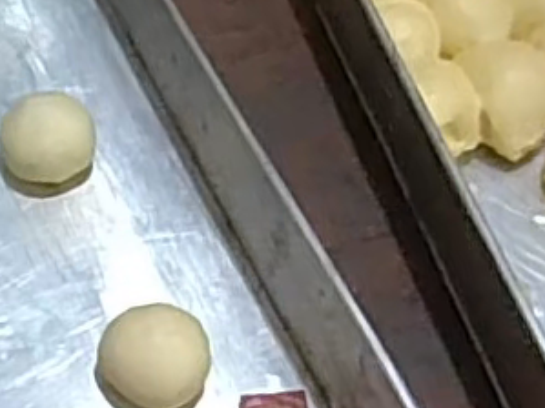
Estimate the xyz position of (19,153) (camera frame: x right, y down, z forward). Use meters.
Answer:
(-0.127, -0.025, 0.518)

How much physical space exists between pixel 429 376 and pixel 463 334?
0.026 metres

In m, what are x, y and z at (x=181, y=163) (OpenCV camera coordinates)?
(-0.048, -0.021, 0.549)

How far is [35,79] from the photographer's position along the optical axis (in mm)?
581

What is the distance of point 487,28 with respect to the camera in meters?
0.600

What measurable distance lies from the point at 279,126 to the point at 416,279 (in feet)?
0.370

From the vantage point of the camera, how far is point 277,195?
1.539 feet

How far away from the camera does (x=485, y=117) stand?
564 millimetres

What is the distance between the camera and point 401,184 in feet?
1.831

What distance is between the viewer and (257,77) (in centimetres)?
60.0

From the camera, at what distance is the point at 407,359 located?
50.4 centimetres

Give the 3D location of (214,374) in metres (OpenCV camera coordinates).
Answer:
(-0.027, 0.077, 0.482)

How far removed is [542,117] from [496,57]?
40mm

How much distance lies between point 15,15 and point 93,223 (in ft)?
0.515

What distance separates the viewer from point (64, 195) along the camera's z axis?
21.04 inches

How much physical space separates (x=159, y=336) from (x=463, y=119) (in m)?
0.202

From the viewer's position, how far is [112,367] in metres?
0.447

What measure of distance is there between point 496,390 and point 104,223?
0.199 metres
